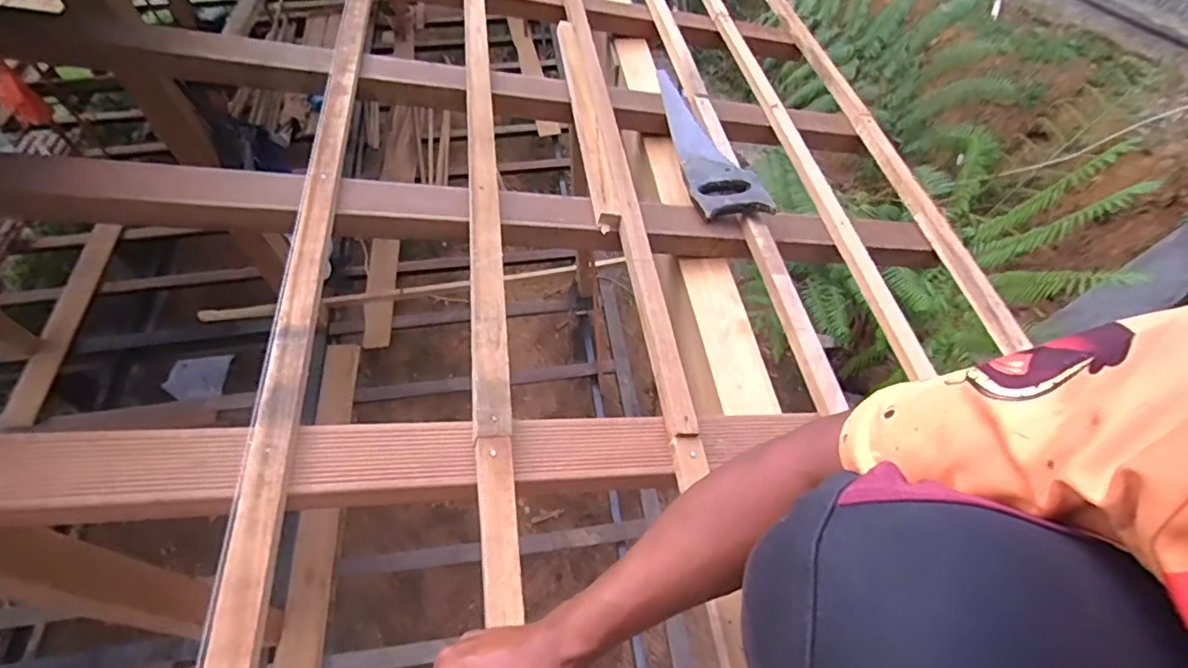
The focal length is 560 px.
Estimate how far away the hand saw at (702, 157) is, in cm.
93.7
